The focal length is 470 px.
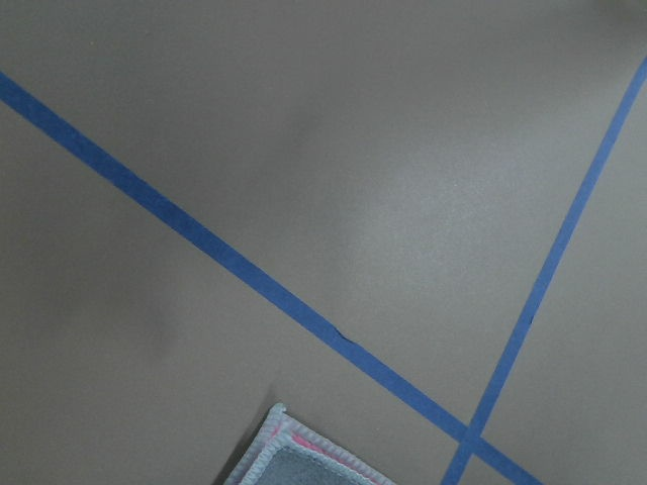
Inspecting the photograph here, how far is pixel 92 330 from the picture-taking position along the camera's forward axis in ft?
0.68

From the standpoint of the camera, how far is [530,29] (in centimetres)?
32.3

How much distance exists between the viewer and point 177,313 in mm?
220

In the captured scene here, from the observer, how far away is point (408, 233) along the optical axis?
0.886 feet

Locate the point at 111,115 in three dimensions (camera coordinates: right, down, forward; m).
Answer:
(-0.100, -0.061, 0.221)

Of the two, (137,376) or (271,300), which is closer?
(137,376)

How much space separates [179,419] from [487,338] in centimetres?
17.8

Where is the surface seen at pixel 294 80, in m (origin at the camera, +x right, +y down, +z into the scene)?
(-0.016, -0.090, 0.257)

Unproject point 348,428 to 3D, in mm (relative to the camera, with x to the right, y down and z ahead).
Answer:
(13, 95, 242)

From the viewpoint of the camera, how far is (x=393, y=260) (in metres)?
0.26

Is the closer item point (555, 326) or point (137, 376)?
point (137, 376)

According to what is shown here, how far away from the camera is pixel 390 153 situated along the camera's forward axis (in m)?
0.27

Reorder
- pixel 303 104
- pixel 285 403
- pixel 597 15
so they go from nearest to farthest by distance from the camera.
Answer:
1. pixel 285 403
2. pixel 303 104
3. pixel 597 15

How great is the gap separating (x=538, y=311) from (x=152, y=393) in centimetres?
23.0

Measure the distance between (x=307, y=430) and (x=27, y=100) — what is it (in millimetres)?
202

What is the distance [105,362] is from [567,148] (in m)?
0.31

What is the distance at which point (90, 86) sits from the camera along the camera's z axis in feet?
0.72

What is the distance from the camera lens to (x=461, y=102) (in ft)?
0.97

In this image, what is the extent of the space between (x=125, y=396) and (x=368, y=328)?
0.403 feet

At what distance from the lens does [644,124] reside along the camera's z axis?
0.35 m

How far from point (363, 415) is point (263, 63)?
195mm

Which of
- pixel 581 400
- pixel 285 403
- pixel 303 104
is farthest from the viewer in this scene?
pixel 581 400

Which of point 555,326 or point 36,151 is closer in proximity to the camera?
point 36,151
